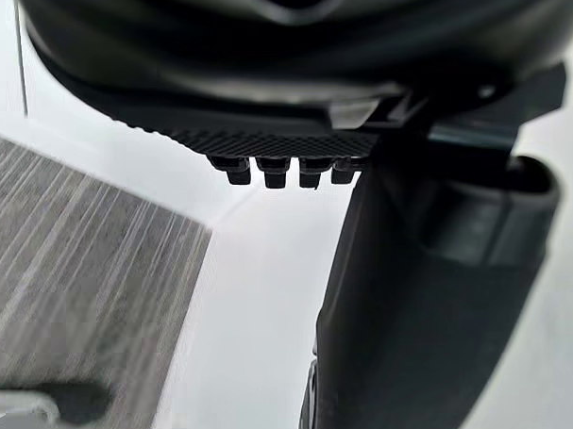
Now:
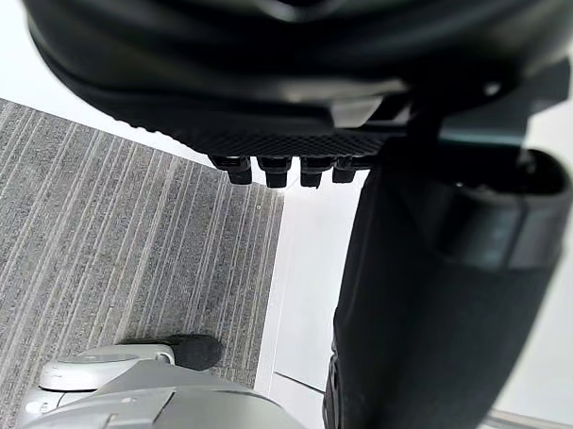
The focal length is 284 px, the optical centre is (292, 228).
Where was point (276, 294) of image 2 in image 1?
[185, 336]
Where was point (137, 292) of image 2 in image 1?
[6, 327]
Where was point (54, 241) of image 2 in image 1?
out of view
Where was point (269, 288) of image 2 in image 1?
[180, 329]
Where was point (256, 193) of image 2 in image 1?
[181, 221]
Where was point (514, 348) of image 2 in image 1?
on the gripper
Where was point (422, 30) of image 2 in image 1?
on the gripper
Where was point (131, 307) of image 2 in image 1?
out of view
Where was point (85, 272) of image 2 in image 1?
out of view
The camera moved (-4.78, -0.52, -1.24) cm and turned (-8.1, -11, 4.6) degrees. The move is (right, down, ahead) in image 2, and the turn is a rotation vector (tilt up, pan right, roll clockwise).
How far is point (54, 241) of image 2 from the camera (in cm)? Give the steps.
In image 1: out of view, so can't triangulate
Depth by eye ≈ 53.7 cm
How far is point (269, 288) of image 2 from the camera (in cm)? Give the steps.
In image 1: (180, 329)
Lens distortion: small
With the camera's turn undone = (180, 329) rotated by (8.1, 11, -4.6) degrees = (248, 287)
Parallax in x = 248 − 269 = -21 px
Pixels from centre = 248 − 292 = -44 px
Depth = (focal length × move right − pixels from centre × move ahead) ÷ parallax = (284 × (-4.78) − (-44) × (-1.24)) ÷ (-21) = (-1357.52 − 54.56) ÷ (-21) = -1412.08 ÷ (-21) = 67.2 cm
